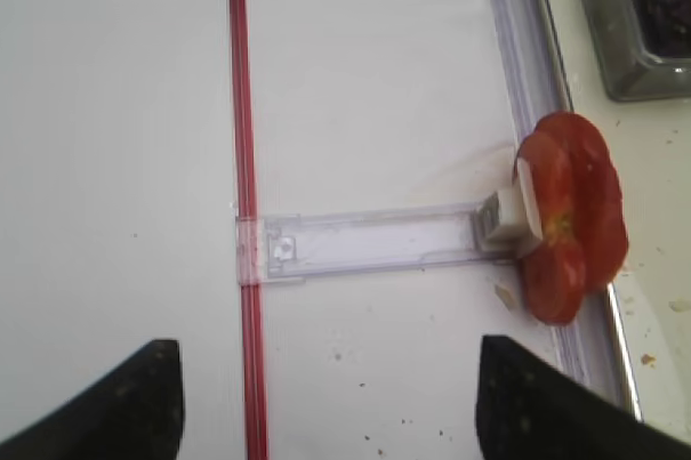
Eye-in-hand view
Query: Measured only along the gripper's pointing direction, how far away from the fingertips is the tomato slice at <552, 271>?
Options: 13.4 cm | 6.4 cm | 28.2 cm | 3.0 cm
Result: 13.4 cm
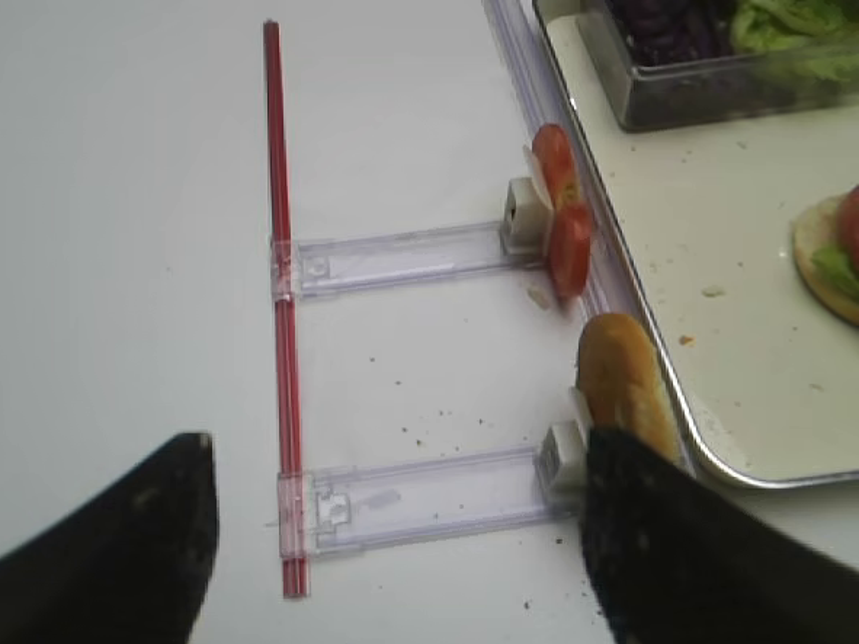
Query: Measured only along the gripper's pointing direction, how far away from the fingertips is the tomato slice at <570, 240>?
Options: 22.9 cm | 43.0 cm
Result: 22.9 cm
